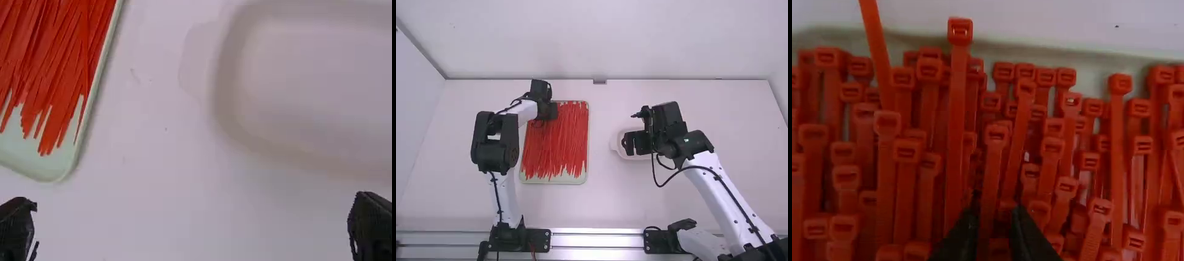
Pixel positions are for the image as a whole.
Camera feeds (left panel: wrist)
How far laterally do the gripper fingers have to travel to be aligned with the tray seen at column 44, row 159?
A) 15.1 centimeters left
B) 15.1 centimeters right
A
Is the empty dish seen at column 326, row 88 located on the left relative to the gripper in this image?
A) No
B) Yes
A
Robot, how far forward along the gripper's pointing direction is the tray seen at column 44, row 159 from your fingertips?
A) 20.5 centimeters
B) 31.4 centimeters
A
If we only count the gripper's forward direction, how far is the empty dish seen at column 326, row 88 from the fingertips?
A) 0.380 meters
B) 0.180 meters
B
